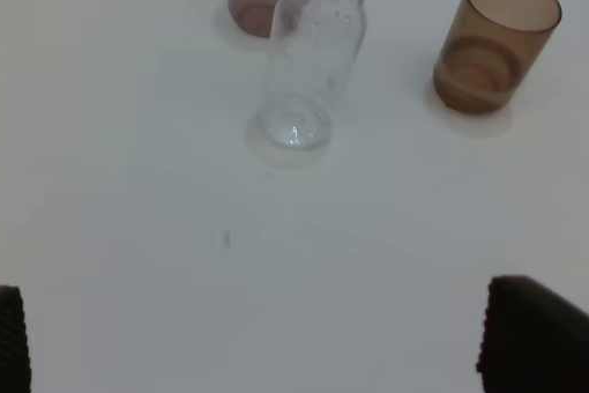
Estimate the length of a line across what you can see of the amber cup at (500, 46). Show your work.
Actual span ≈ 6.3 cm
Endpoints: (450, 27), (534, 60)
Span in the image = √((534 − 450)² + (60 − 27)²) = 90 px
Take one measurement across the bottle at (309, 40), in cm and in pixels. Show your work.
Actual span ≈ 5.9 cm
Endpoints: (271, 33), (358, 50)
Span in the image = √((358 − 271)² + (50 − 33)²) = 89 px
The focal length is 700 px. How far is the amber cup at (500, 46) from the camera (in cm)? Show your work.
Distance = focal length × actual span / span in the image = 700 × 6.3 / 90 = 49.0 cm
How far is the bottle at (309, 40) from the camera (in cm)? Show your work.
Distance = focal length × actual span / span in the image = 700 × 5.9 / 89 = 46.4 cm
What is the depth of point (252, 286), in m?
0.430
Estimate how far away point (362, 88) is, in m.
0.564
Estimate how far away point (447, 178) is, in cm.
50.5
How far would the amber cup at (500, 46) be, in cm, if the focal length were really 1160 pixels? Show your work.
Distance = focal length × actual span / span in the image = 1160 × 6.3 / 90 = 81.2 cm
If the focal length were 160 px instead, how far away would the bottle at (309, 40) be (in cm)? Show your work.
Distance = focal length × actual span / span in the image = 160 × 5.9 / 89 = 10.6 cm
